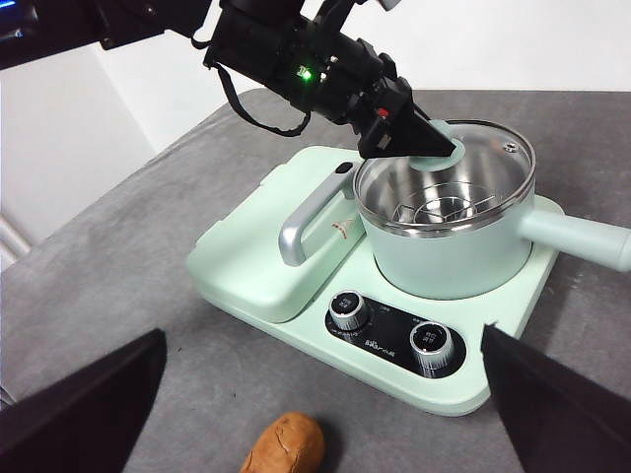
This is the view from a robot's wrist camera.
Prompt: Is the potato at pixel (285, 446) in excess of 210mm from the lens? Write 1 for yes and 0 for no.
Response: 1

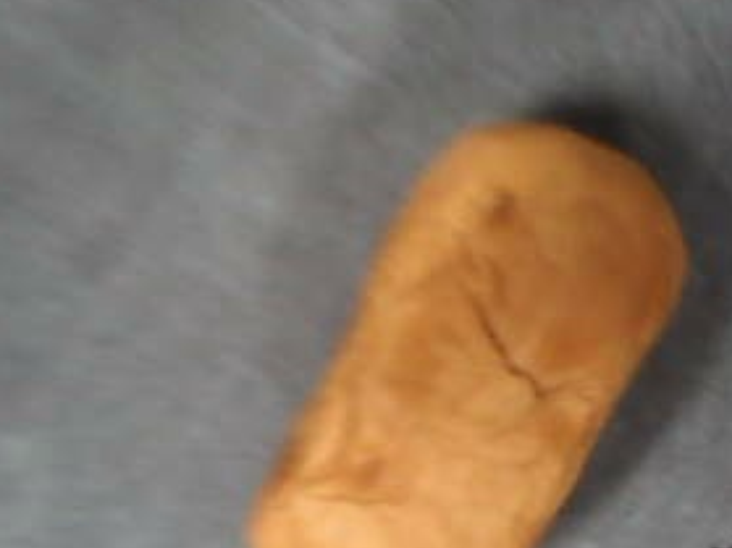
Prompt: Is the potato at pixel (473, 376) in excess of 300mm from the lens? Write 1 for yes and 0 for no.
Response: 0

